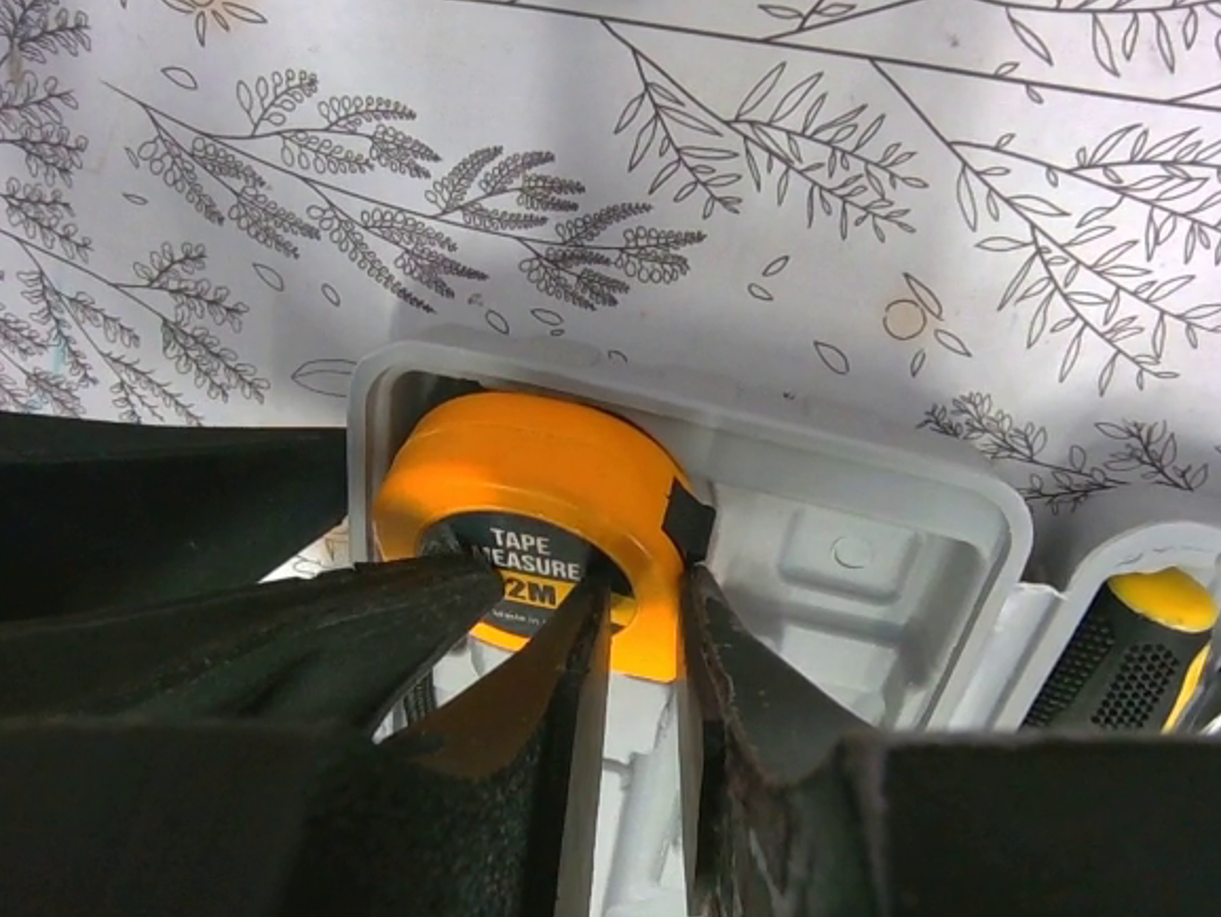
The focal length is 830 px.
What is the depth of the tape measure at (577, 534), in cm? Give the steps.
Real span ≈ 5.5 cm
Opposite edges: (382, 485), (692, 563)
Span in pixels = √((692 − 382)² + (563 − 485)²) = 320 px
Depth = focal length × real span ÷ span in pixels = 830 × 5.5 ÷ 320 = 14.3 cm
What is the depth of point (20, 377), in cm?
18.8
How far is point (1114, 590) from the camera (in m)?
0.141
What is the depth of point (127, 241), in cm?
16.5
